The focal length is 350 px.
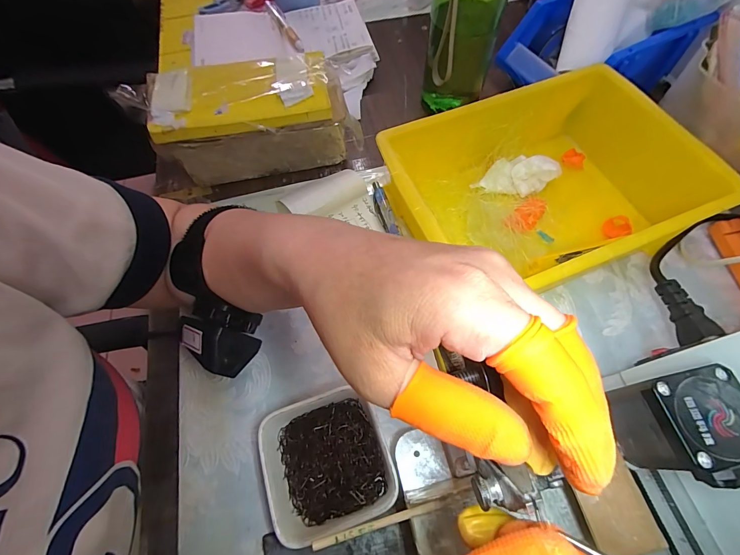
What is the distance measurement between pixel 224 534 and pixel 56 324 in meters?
0.171

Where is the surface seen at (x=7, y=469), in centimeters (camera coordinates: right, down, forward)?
(-16.3, 8.6, 15.7)

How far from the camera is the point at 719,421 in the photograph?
0.157m

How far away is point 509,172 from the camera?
1.116 feet

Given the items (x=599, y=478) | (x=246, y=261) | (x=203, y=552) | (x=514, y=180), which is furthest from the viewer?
(x=514, y=180)

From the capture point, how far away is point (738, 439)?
154 millimetres

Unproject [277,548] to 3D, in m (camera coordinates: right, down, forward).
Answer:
(-0.060, 0.176, 0.226)

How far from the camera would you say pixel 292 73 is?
1.042ft

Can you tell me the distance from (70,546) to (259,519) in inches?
4.09

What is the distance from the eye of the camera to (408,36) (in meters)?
0.510

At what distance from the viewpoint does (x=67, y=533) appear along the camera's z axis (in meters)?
0.168

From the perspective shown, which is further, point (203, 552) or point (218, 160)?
point (218, 160)

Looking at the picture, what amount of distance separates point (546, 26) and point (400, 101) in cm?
17.9

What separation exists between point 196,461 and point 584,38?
1.750ft

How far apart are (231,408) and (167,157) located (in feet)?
0.771

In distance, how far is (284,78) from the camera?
317 mm

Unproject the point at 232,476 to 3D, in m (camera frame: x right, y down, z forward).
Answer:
(-0.100, 0.144, 0.252)

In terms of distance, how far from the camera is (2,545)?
0.151 meters

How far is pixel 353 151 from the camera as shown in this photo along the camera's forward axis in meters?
0.414

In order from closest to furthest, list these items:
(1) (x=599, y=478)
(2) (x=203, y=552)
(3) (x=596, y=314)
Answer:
(1) (x=599, y=478) → (2) (x=203, y=552) → (3) (x=596, y=314)

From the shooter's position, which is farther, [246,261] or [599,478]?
[246,261]

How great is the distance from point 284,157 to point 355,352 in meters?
0.299

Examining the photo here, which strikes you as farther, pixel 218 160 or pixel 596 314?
pixel 218 160
